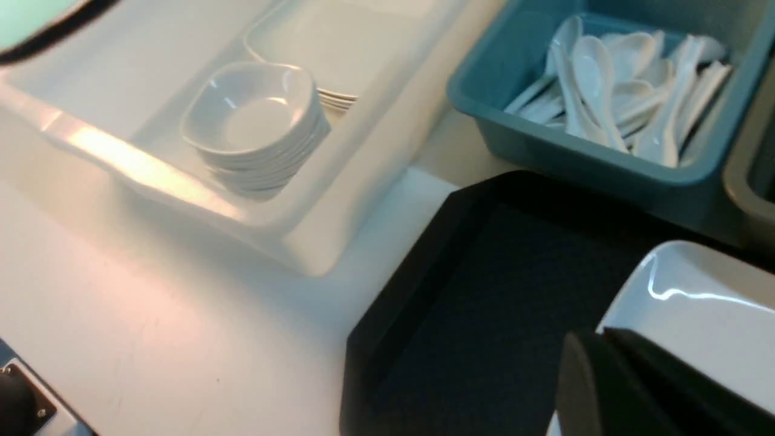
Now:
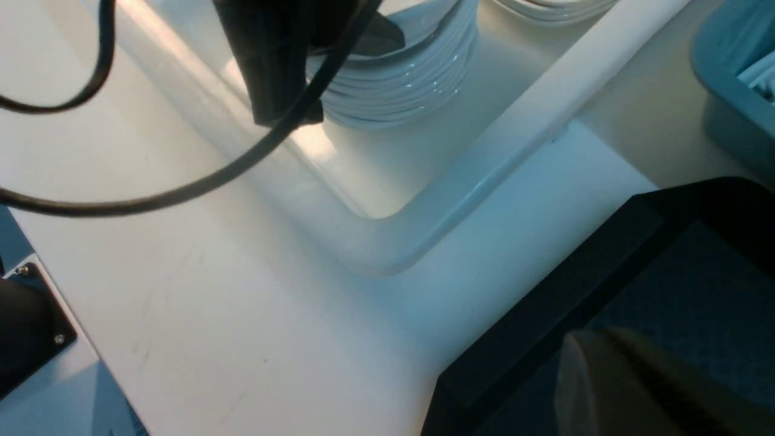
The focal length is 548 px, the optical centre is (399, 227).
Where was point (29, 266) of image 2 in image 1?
[11, 367]
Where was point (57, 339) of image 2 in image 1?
[39, 413]
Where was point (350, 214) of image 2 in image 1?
[251, 203]
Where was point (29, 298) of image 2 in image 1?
[14, 387]
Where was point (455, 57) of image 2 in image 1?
[314, 133]
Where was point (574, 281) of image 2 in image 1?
[426, 252]
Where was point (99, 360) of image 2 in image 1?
[78, 422]
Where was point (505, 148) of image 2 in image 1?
[337, 147]
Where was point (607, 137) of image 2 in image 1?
[432, 170]
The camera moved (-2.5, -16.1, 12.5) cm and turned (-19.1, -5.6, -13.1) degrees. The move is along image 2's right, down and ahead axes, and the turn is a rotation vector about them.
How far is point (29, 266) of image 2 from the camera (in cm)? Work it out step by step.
Match in image 1: (11, 367)
Lens distortion: small
Without the rotation = (11, 367) rotated by (19.1, 5.6, 13.1) degrees = (87, 100)
Shift in y = 100 − 266 = -166 px
Pixels from centre = 100 − 227 = -127 px
Depth = (focal length × move down − pixels from centre × move ahead) / shift = (548 × (-16.1) − (-127) × 12.5) / (-166) = (-8822.8 − (-1587.5)) / (-166) = -7235.3 / (-166) = 43.6 cm
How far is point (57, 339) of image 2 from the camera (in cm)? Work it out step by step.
Match in image 1: (39, 413)
Lens distortion: small
Without the rotation = (39, 413) rotated by (19.1, 5.6, 13.1) degrees = (111, 148)
Shift in y = 148 − 339 = -191 px
Pixels from centre = 148 − 227 = -79 px
Depth = (focal length × move down − pixels from centre × move ahead) / shift = (548 × (-16.1) − (-79) × 12.5) / (-191) = (-8822.8 − (-987.5)) / (-191) = -7835.3 / (-191) = 41.0 cm
